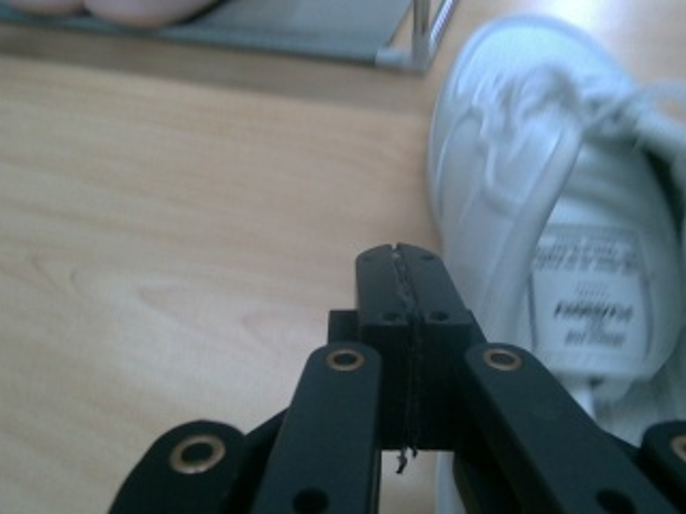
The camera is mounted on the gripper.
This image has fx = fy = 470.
The distance between the lens and the surface at column 513, row 369 is 7.0 cm.
The 3D distance between the surface at column 513, row 369 and the surface at column 614, row 54 comes to 31.0 cm.
Of the surface at column 376, row 307 and the surface at column 573, row 264, the more distant from the viewpoint is the surface at column 573, row 264.
